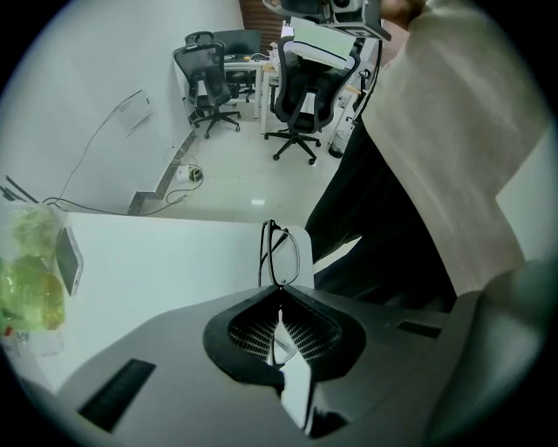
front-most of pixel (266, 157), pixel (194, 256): Pixel (194, 256)
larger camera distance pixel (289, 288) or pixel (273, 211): Pixel (273, 211)
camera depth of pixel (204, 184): 110 cm
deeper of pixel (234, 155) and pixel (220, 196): Pixel (234, 155)
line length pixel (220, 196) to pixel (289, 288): 114 cm
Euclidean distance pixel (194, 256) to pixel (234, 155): 142 cm
